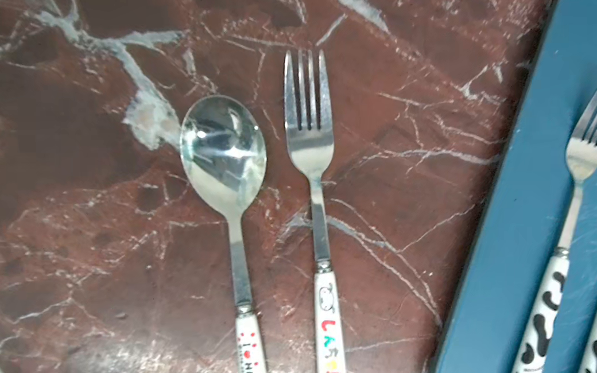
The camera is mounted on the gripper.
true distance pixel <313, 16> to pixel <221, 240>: 11 cm.
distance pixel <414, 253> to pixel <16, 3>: 21 cm.
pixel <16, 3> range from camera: 19 cm.
